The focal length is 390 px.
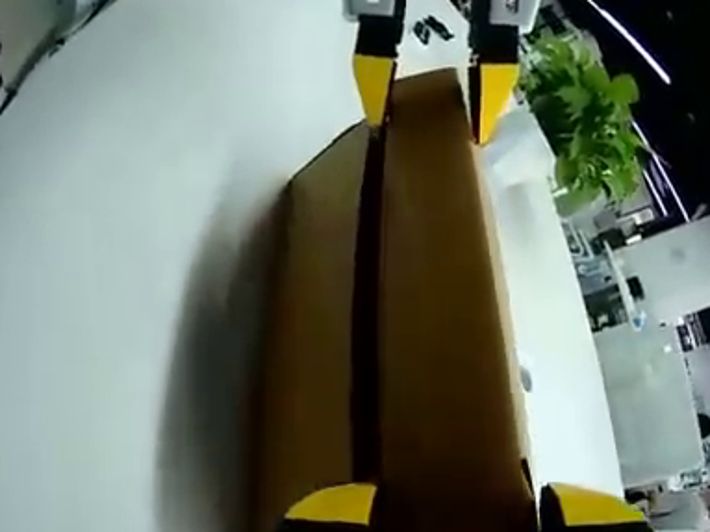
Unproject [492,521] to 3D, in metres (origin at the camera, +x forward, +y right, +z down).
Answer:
(0.082, 0.033, 0.067)

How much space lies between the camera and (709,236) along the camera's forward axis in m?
3.641

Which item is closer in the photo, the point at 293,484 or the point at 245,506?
the point at 293,484

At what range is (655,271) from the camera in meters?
4.191

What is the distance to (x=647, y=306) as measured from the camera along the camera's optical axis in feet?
13.792

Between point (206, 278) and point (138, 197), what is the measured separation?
2.58 inches

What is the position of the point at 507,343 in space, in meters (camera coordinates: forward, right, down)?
(0.113, 0.047, 0.024)

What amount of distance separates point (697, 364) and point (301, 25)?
237.10 inches

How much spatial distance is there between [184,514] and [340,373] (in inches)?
4.35

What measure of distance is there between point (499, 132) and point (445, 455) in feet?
2.389

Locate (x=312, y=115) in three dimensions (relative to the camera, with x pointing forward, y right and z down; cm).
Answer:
(35.7, -4.6, -14.3)

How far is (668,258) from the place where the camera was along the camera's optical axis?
4.065 metres

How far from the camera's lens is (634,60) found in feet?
12.459

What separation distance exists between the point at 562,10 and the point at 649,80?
6.297 feet

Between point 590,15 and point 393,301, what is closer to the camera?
point 393,301

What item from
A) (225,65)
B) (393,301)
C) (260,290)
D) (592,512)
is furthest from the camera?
(225,65)

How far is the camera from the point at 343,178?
22.1 cm

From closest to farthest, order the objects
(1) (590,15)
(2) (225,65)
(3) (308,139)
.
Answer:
(2) (225,65) → (3) (308,139) → (1) (590,15)

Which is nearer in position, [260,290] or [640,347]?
[260,290]

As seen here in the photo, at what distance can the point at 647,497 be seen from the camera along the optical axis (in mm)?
1631

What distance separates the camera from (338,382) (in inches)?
5.80

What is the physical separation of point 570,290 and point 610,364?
288mm

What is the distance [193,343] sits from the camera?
0.646 ft
